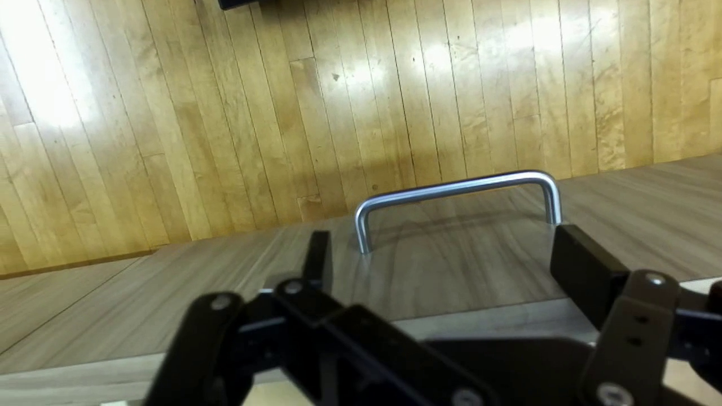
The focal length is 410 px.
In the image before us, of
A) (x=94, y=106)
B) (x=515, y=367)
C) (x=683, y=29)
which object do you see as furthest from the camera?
(x=94, y=106)

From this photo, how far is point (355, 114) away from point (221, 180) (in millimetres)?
363

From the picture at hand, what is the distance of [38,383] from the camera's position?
1.555ft

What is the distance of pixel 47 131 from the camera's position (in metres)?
1.040

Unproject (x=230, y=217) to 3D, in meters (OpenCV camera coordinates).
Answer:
(-0.327, 0.035, 1.017)

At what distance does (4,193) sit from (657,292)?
1.415 m

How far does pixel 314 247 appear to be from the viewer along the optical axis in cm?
14.0

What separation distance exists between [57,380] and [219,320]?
510 millimetres

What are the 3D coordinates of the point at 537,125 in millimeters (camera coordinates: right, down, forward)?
(375, -167, 891)

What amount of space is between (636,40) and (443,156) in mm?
442

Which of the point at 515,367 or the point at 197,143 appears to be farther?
the point at 197,143

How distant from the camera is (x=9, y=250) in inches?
44.02

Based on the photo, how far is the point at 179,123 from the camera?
97.7cm

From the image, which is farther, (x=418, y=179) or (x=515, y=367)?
(x=418, y=179)

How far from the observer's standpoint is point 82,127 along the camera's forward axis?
1025 millimetres

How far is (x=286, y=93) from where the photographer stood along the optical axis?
92.3 cm

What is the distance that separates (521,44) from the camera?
850 millimetres
